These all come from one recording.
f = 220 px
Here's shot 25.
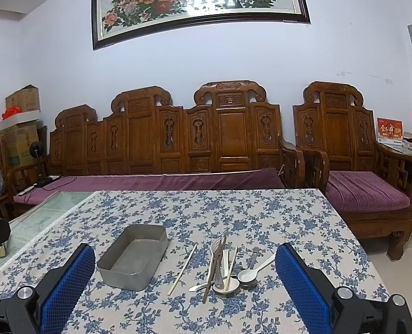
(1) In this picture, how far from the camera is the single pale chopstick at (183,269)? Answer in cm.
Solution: 48.7
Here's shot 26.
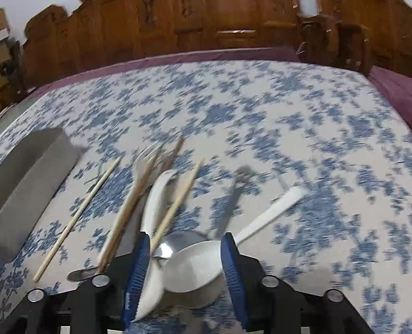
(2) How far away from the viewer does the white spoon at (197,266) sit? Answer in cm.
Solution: 15.4
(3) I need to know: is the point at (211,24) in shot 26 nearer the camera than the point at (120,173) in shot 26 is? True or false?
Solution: False.
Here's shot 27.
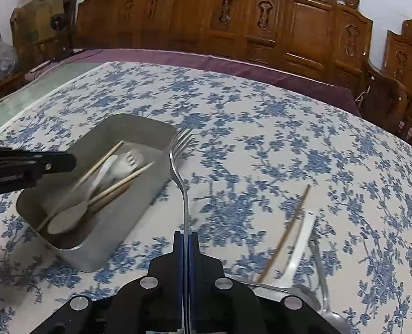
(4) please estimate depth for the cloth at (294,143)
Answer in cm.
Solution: 37.3
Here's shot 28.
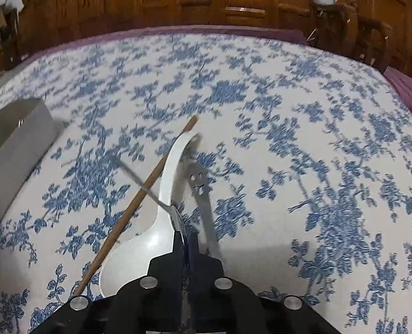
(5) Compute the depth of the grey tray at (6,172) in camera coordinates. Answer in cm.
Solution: 16.5
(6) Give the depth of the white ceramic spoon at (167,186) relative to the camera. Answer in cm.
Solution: 15.6
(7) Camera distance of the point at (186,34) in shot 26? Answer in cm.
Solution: 105.9
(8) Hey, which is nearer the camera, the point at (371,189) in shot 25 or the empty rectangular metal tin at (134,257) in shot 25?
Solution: empty rectangular metal tin at (134,257) in shot 25
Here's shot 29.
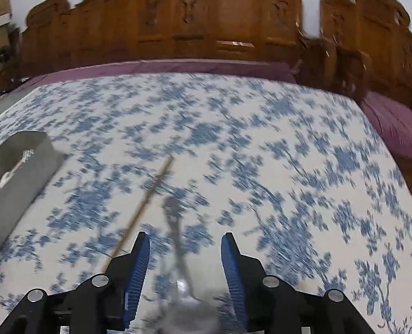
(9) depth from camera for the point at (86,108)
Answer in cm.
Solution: 43.4
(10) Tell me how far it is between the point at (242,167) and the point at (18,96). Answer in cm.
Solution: 90.3
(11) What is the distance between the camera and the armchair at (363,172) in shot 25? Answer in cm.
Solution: 134.0
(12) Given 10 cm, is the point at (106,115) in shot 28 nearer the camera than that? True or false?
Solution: False.
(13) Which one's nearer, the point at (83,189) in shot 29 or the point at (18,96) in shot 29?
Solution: point at (83,189) in shot 29
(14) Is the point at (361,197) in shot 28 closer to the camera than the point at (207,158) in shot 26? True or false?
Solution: True.
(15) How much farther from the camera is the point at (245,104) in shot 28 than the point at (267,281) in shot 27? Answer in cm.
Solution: 6.4
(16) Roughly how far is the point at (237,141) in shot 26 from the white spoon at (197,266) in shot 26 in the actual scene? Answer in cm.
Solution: 17.5
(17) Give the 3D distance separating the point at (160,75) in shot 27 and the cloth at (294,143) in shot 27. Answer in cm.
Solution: 40.9
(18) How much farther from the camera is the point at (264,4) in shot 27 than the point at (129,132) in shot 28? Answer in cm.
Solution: 70.6
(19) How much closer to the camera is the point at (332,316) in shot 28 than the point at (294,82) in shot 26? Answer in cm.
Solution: 30.0
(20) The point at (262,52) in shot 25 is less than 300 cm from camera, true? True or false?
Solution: True.
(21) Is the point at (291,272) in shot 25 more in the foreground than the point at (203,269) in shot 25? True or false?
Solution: True.
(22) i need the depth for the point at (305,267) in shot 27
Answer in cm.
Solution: 20.9
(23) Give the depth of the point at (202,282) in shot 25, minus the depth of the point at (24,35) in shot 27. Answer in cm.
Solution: -66.6
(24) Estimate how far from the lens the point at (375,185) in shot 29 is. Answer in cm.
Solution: 26.1
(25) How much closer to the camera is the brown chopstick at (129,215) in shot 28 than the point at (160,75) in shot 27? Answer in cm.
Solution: 41.3
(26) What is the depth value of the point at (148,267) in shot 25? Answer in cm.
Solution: 44.9
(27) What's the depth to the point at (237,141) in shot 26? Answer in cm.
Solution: 28.4
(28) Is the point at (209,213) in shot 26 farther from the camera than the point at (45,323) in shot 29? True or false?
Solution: True.
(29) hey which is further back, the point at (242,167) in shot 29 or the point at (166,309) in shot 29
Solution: point at (242,167) in shot 29
